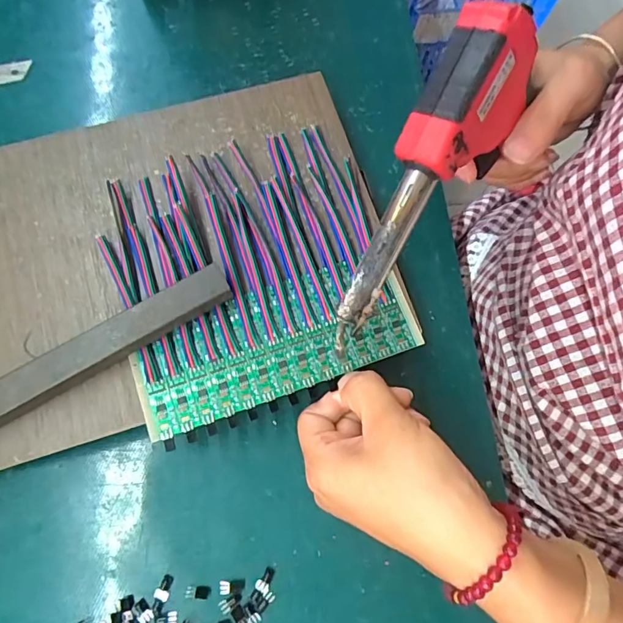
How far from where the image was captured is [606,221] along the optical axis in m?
0.23

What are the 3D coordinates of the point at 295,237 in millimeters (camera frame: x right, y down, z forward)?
(-10, -47, 301)

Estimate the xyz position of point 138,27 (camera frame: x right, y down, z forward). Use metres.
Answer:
(-0.140, -0.229, 0.386)

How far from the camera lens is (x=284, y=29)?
393 millimetres

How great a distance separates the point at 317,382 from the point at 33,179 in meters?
0.22

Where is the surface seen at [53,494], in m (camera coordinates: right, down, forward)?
(-0.154, 0.109, 0.285)

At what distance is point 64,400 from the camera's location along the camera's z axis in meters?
0.27

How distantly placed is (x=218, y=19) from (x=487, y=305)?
0.32 m

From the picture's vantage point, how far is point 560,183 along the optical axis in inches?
10.80

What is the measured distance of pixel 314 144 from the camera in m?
0.32

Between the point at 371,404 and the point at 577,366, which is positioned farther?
the point at 577,366

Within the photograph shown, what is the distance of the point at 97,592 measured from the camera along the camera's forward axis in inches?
10.67

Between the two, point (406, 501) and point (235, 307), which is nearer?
point (406, 501)

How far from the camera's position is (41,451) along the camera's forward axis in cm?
26.4

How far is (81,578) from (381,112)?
1.225 feet

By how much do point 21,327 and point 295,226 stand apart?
0.17 metres

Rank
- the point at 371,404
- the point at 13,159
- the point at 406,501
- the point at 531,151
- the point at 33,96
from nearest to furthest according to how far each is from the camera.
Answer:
the point at 406,501, the point at 371,404, the point at 531,151, the point at 13,159, the point at 33,96

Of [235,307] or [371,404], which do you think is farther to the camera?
[235,307]

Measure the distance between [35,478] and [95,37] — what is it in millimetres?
330

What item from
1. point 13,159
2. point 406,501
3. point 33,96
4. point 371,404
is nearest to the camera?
point 406,501

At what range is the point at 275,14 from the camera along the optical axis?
397 mm

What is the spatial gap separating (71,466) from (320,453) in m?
0.16

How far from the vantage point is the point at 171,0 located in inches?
15.69
